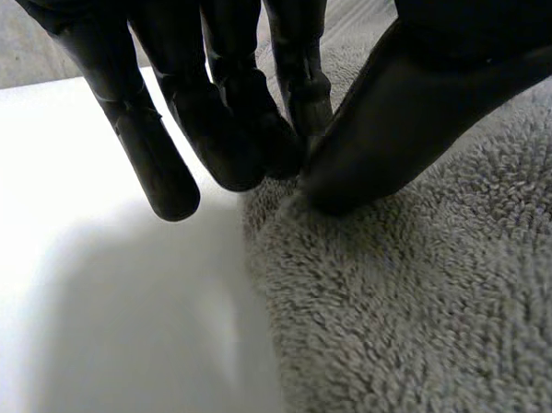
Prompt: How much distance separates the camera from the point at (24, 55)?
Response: Looks like 0.532 metres.

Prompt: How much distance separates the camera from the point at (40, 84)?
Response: Looks like 0.537 metres.

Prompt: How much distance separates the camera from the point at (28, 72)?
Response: Looks like 0.542 metres.

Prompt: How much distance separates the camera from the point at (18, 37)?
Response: Looks like 0.521 metres.

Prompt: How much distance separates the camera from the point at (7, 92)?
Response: Looks like 0.504 metres.

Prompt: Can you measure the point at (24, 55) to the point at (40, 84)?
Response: approx 0.044 metres

